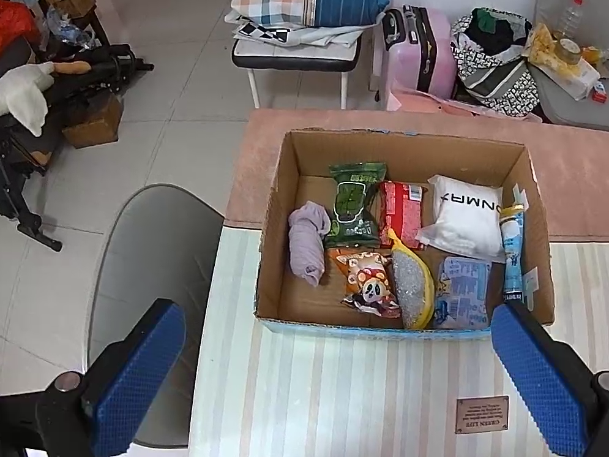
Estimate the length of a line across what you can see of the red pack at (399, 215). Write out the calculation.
Actual size ≈ 5.3 cm
Opposite edges: (383, 215), (421, 215)
Size in pixels = 421 - 383 = 38 px
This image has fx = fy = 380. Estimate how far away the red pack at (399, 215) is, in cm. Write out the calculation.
Distance from the camera = focal length * actual size / size in pixels = 380 * 5.3 / 38 = 53.0 cm
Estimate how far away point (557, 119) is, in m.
1.01
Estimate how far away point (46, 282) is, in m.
1.21
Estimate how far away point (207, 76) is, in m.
1.72
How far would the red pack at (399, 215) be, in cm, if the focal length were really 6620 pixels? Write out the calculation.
Distance from the camera = focal length * actual size / size in pixels = 6620 * 5.3 / 38 = 923.3 cm
